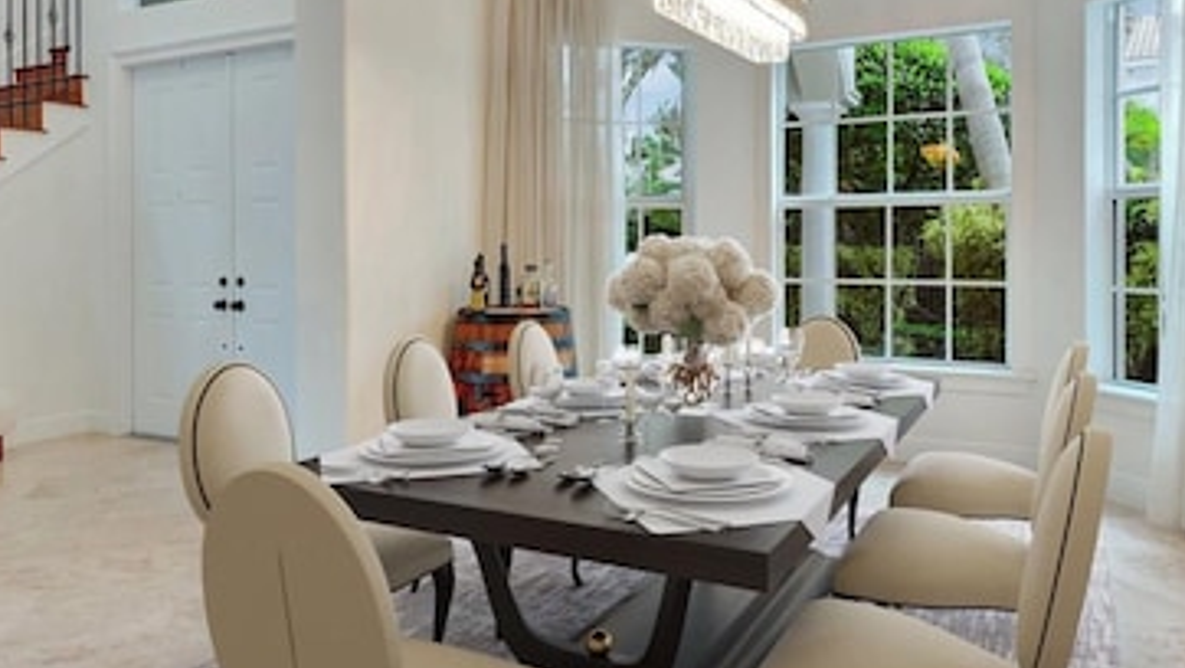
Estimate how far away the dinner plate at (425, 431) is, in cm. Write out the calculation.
Edges: (391, 431), (470, 430)
Real span ≈ 17.2 cm
Span in the image = √((470 − 391)² + (431 − 430)²) = 79 px
Focal length ≈ 970 px
Depth = focal length × real span ÷ span in the image = 970 × 17.2 ÷ 79 = 211.2 cm
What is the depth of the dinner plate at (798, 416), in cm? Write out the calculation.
Edges: (748, 418), (859, 420)
Real span ≈ 27.6 cm
Span in the image = √((859 − 748)² + (420 − 418)²) = 111 px
Depth = focal length × real span ÷ span in the image = 970 × 27.6 ÷ 111 = 241.2 cm
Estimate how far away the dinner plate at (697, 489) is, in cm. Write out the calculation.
Edges: (627, 480), (788, 485)
Real span ≈ 29.5 cm
Span in the image = √((788 − 627)² + (485 − 480)²) = 161 px
Depth = focal length × real span ÷ span in the image = 970 × 29.5 ÷ 161 = 177.7 cm
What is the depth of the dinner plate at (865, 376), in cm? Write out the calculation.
Edges: (829, 373), (904, 381)
Real span ≈ 23.3 cm
Span in the image = √((904 − 829)² + (381 − 373)²) = 75 px
Depth = focal length × real span ÷ span in the image = 970 × 23.3 ÷ 75 = 301.3 cm
